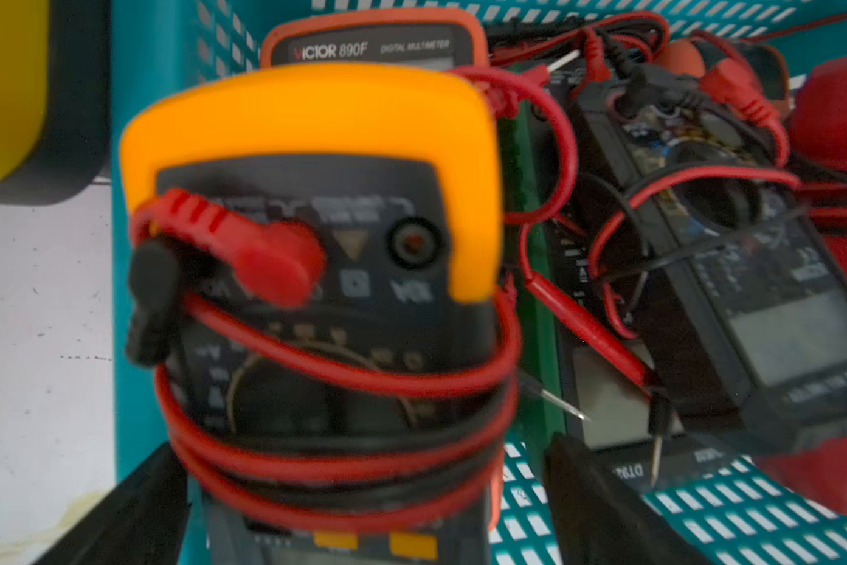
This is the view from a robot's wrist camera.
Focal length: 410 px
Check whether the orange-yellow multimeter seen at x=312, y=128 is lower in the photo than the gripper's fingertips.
no
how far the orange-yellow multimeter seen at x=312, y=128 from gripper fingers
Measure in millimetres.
around 74 mm
